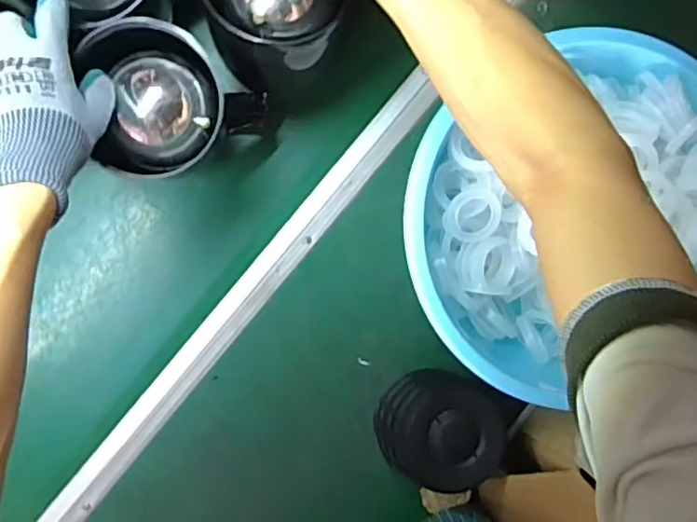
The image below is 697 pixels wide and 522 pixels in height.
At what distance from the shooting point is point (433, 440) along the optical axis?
0.637 m

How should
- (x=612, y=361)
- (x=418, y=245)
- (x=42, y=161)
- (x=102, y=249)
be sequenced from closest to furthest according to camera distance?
(x=612, y=361) < (x=42, y=161) < (x=418, y=245) < (x=102, y=249)

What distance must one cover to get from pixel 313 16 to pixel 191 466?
51.0 centimetres

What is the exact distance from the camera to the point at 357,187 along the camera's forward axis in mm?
689

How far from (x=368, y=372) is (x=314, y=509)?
0.170m

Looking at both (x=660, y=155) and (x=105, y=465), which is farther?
(x=105, y=465)

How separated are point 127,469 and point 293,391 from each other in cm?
21.2

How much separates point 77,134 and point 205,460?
42.3cm

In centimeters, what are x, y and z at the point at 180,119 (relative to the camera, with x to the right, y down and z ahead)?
(-15.2, -12.7, 54.1)

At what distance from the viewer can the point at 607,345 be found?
9.90 inches

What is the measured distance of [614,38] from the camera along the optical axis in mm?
617

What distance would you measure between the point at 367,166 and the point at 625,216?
1.387 ft

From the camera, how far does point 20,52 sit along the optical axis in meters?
0.429

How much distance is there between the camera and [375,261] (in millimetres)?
701

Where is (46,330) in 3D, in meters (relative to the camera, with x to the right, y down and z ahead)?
(-0.340, 0.078, 0.675)

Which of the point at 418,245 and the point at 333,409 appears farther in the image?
the point at 333,409

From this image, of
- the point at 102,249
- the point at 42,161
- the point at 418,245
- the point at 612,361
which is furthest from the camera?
the point at 102,249

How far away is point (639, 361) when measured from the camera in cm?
24.0

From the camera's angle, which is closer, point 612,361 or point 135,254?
point 612,361

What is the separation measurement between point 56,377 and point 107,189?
8.78 inches

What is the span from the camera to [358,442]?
71.3 centimetres

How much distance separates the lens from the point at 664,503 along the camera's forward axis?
21.6 cm

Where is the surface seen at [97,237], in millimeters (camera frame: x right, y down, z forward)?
(-282, -27, 675)
